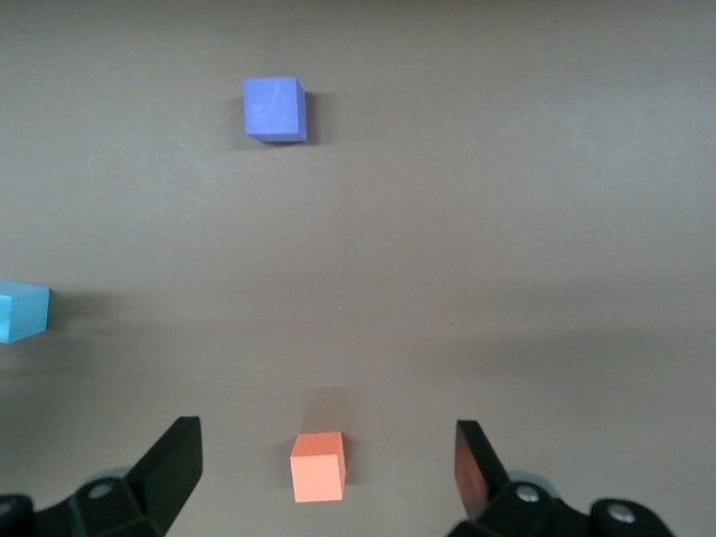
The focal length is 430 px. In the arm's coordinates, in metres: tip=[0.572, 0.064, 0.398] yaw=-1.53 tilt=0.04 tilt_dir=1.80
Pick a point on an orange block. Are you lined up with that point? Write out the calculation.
Orange block: pixel (319, 468)
Going straight down, the gripper lands at: (361, 278)
Offset right in the image ≈ -0.054 m
Offset up in the image ≈ -0.230 m
Image right, in the arm's axes = (cos(yaw), sin(yaw)) = (cos(-1.53), sin(-1.53)) = (0.041, -0.999)
Image up, in the arm's axes = (-sin(yaw), cos(yaw)) = (0.999, 0.041)
Move = offset right × image right + offset up × image up = -0.054 × (0.041, -0.999) + (-0.230) × (0.999, 0.041) = (-0.232, 0.045) m
Target = tip + move = (0.572, 0.064) + (-0.232, 0.045) = (0.340, 0.109) m
Distance to move = √((-0.232)² + 0.045²) = 0.236 m
Lined up (within 0.02 m)? 0.236 ≥ 0.02, so no
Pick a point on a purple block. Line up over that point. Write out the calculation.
Purple block: pixel (274, 109)
Going straight down, the gripper lands at: (361, 278)
Offset right in the image ≈ -0.091 m
Offset up in the image ≈ 0.198 m
Image right, in the arm's axes = (cos(yaw), sin(yaw)) = (cos(-1.53), sin(-1.53)) = (0.041, -0.999)
Image up, in the arm's axes = (-sin(yaw), cos(yaw)) = (0.999, 0.041)
Move = offset right × image right + offset up × image up = -0.091 × (0.041, -0.999) + 0.198 × (0.999, 0.041) = (0.194, 0.099) m
Target = tip + move = (0.572, 0.064) + (0.194, 0.099) = (0.766, 0.163) m
Distance to move = √(0.194² + 0.099²) = 0.218 m
Lined up to begin with (within 0.02 m)? 0.218 ≥ 0.02, so no
